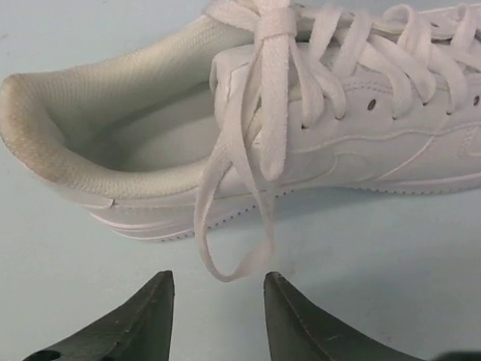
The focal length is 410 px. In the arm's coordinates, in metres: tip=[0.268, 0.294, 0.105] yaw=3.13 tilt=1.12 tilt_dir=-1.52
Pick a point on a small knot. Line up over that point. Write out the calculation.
Small knot: at (280, 21)
Where the gripper would land: (241, 296)
Gap right in the picture ≈ 0.026 m
Gap up in the picture ≈ 0.078 m
Picture right, in the arm's axes = (cos(yaw), sin(yaw)) = (cos(3.13), sin(3.13)) = (-1.000, 0.012)
Picture up, in the arm's axes = (-sin(yaw), cos(yaw)) = (-0.012, -1.000)
Move = gap right × picture right + gap up × picture up = 0.026 × (-1.000, 0.012) + 0.078 × (-0.012, -1.000) = (-0.027, -0.078) m
New position = tip + move = (0.268, 0.294) + (-0.027, -0.078) = (0.241, 0.216) m
Distance to move = √((-0.027)² + (-0.078)²) = 0.083 m
Lined up before moving (within 0.02 m)? 0.083 ≥ 0.02, so no
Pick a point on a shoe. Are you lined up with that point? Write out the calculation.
Shoe: at (277, 96)
Where the gripper would land: (241, 296)
Gap right in the picture ≈ 0.024 m
Gap up in the picture ≈ 0.054 m
Picture right, in the arm's axes = (cos(yaw), sin(yaw)) = (cos(3.13), sin(3.13)) = (-1.000, 0.012)
Picture up, in the arm's axes = (-sin(yaw), cos(yaw)) = (-0.012, -1.000)
Move = gap right × picture right + gap up × picture up = 0.024 × (-1.000, 0.012) + 0.054 × (-0.012, -1.000) = (-0.025, -0.054) m
New position = tip + move = (0.268, 0.294) + (-0.025, -0.054) = (0.243, 0.240) m
Distance to move = √((-0.025)² + (-0.054)²) = 0.060 m
Lined up (within 0.02 m)? 0.060 ≥ 0.02, so no
